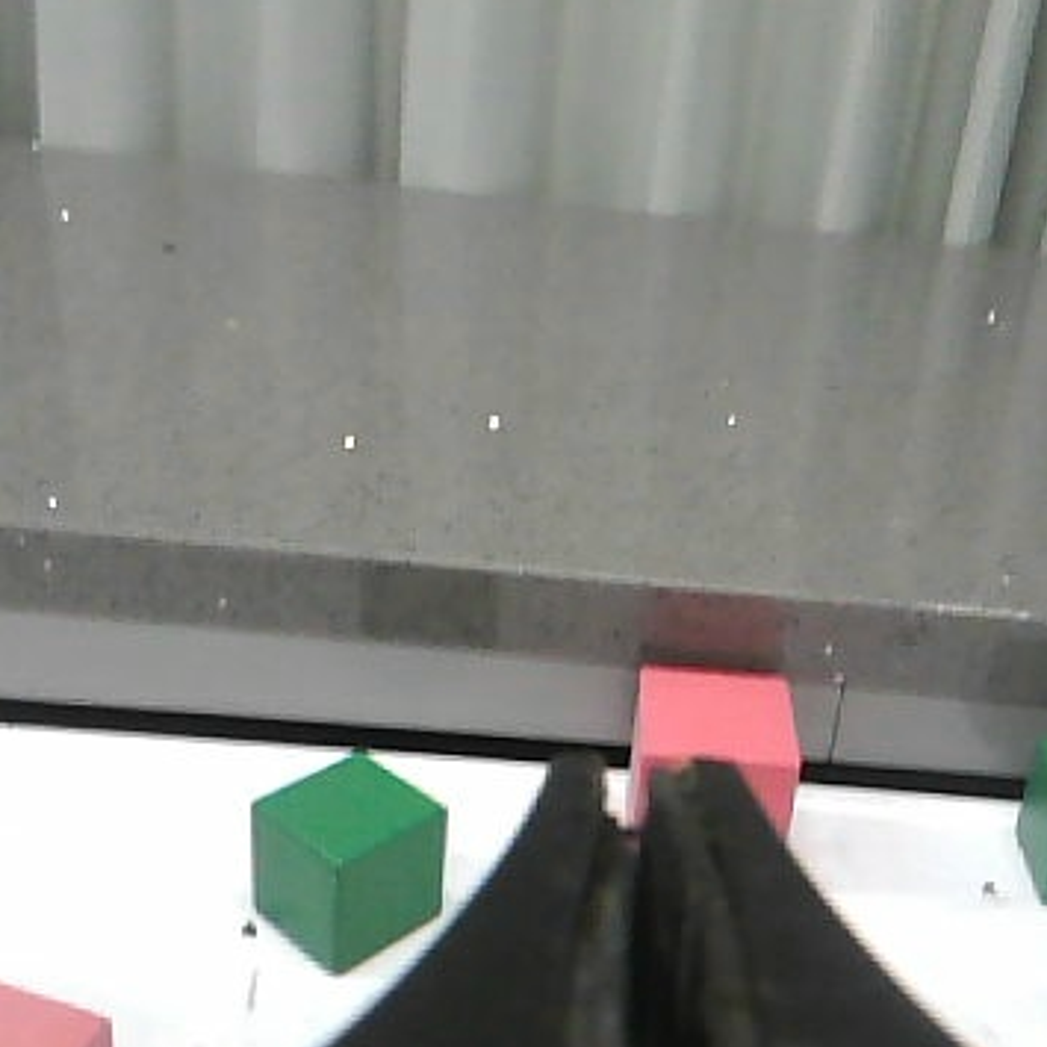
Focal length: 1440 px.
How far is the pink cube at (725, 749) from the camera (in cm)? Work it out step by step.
Real size ~ 6.2 cm
Endpoints: (632, 742), (800, 755)
Size in pixels = sqrt((800 - 632)**2 + (755 - 742)**2) = 169 px
Distance = focal length * real size / size in pixels = 1440 * 6.2 / 169 = 52.8 cm
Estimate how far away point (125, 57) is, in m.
1.087
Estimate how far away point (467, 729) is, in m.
0.609
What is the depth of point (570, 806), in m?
0.113
